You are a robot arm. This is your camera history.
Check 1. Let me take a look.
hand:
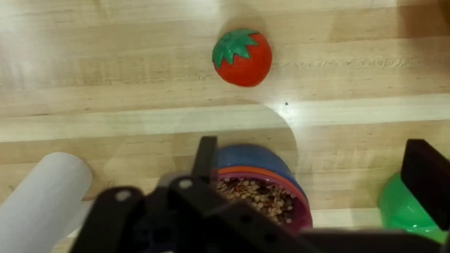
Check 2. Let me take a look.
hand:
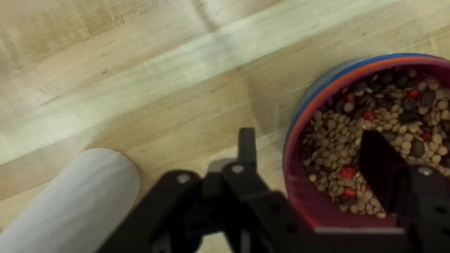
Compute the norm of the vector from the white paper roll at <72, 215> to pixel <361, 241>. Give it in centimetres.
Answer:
15 cm
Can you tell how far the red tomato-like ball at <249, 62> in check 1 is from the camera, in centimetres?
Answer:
23 cm
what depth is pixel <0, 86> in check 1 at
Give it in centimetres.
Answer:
31 cm
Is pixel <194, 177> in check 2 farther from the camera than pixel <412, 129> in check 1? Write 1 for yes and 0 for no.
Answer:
0
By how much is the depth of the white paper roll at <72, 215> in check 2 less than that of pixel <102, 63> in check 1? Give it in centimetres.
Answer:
10 cm
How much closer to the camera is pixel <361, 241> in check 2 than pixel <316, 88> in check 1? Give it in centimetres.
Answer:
20 cm
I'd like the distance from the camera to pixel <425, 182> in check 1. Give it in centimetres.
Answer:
14 cm
